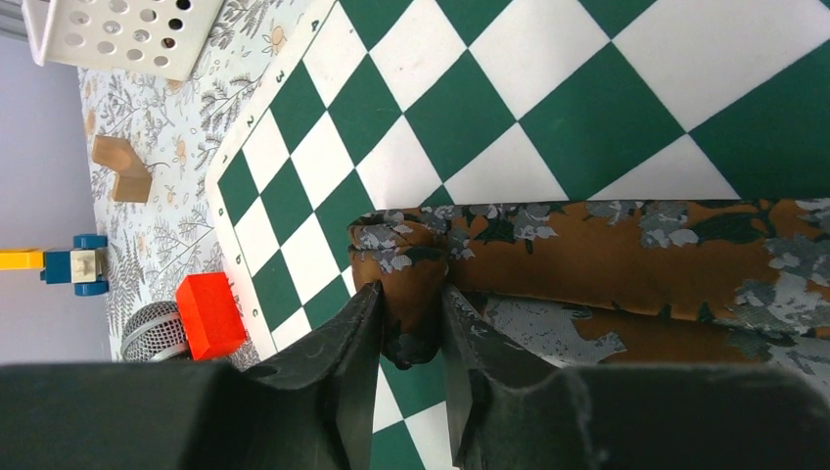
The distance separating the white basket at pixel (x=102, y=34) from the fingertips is 10.0 inches.
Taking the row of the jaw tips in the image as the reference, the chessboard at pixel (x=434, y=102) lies above it.
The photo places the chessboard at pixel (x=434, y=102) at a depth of 6.7 inches.
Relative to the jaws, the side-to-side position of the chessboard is 0.4 inches to the right.
